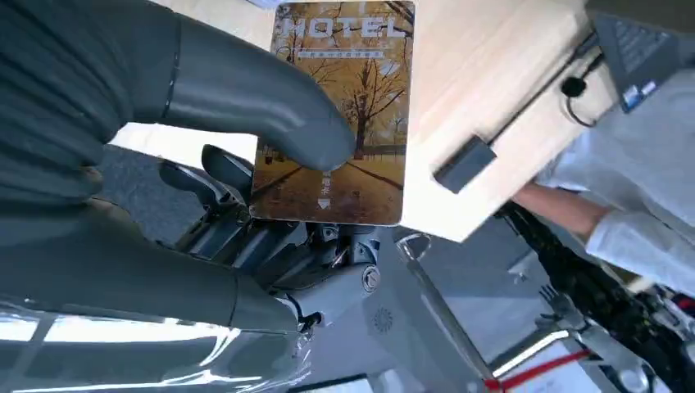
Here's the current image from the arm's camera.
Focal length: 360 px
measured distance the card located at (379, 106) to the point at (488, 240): 2.716 m
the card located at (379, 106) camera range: 0.121 m
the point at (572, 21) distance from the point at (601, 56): 0.069 m
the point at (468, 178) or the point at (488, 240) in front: The point at (468, 178)
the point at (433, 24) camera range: 0.288 m
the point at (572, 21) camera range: 0.343 m
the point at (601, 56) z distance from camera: 0.380 m
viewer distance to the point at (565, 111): 0.449 m
